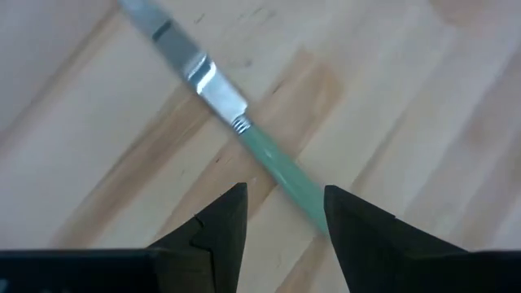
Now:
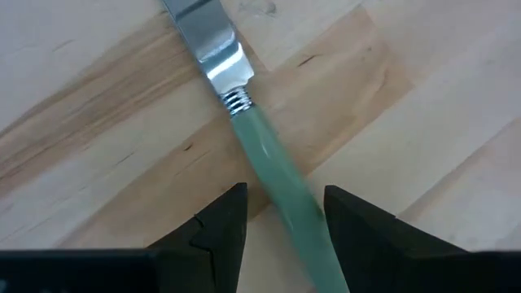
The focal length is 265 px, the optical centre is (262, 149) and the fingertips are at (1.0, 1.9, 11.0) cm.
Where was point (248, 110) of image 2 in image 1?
[250, 128]
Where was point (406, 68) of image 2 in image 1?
[340, 79]
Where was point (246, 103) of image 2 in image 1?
[247, 124]
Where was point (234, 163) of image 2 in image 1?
[247, 163]
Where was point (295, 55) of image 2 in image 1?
[269, 87]
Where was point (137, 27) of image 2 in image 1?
[170, 95]
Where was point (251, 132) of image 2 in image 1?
[255, 140]
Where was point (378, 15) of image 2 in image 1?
[315, 49]
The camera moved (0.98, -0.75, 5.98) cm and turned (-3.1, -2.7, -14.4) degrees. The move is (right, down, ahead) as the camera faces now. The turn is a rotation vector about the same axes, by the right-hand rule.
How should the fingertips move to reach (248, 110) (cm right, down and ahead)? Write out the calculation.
Same point in image 1: (250, 128)
Lens distortion: small
With the camera's turn undone = (250, 128) rotated by (3.1, 2.7, 14.4) degrees = (270, 113)
Shift in x = 270 − 248 = 22 px
Pixels from centre = 270 − 262 = 8 px
Depth = (focal length × move right − pixels from centre × move ahead) / shift = (265 × 0.98 − 8 × 5.98) / 22 = (259.7 − 47.84) / 22 = 211.86 / 22 = 9.6 cm
Right of the camera = (x − centre x) × depth / focal length = (248 − 262) × 9.6 / 265 = -0.5 cm
Down from the camera = (y − centre y) × depth / focal length = (110 − 149) × 9.6 / 265 = -1.4 cm
Offset = (right, down, depth) − fingertips = (-0.5, -1.4, 9.6) − (1.0, 1.9, 11.0) = (-1.5, -3.3, -1.4) cm
Between the fingers? no
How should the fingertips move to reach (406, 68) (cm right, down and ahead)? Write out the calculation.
Same point in image 1: (340, 79)
Lens distortion: small
With the camera's turn undone = (340, 79) rotated by (3.1, 2.7, 14.4) degrees = (372, 86)
Shift in x = 372 − 406 = -34 px
Pixels from centre = 372 − 262 = 110 px
Depth = (focal length × move right − pixels from centre × move ahead) / shift = (265 × 0.98 − 110 × 5.98) / (-34) = (259.7 − 657.8) / (-34) = -398.1 / (-34) = 11.7 cm
Right of the camera = (x − centre x) × depth / focal length = (406 − 262) × 11.7 / 265 = 6.4 cm
Down from the camera = (y − centre y) × depth / focal length = (68 − 149) × 11.7 / 265 = -3.6 cm
Offset = (right, down, depth) − fingertips = (6.4, -3.6, 11.7) − (1.0, 1.9, 11.0) = (5.4, -5.5, 0.7) cm
Between the fingers? no
